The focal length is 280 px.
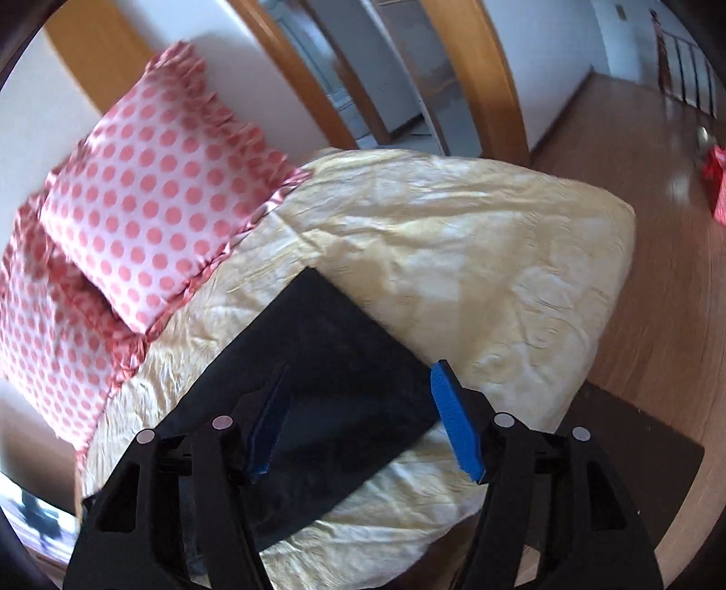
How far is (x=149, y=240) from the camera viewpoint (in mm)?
334

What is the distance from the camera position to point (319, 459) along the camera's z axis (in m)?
0.150

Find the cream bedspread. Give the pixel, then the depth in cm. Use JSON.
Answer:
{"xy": [477, 253], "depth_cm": 18.5}

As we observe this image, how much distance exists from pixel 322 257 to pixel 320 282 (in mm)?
36

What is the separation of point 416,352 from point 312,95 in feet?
2.077

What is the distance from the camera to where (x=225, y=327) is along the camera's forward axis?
282 mm

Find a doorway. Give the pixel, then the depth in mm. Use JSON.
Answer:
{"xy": [408, 81], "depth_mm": 974}

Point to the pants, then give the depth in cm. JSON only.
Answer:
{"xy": [336, 363], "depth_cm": 18.7}

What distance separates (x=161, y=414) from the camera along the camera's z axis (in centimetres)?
25.9

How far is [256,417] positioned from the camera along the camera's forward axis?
78 millimetres

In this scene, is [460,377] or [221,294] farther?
[221,294]

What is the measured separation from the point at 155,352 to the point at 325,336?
13.59 inches

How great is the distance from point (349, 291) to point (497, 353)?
12.4 cm

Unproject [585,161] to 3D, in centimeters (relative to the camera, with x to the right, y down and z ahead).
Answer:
(120.2, -71.5, 101.3)

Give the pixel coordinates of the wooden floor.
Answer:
[657,290]

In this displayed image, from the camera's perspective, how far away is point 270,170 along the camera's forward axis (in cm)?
44.6

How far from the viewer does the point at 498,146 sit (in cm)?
120.5

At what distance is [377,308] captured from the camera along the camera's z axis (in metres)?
0.199

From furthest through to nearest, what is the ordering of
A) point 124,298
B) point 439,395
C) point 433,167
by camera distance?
point 124,298 → point 433,167 → point 439,395

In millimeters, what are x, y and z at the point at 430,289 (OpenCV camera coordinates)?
(47, -4, 187)

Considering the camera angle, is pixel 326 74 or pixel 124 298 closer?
pixel 124 298
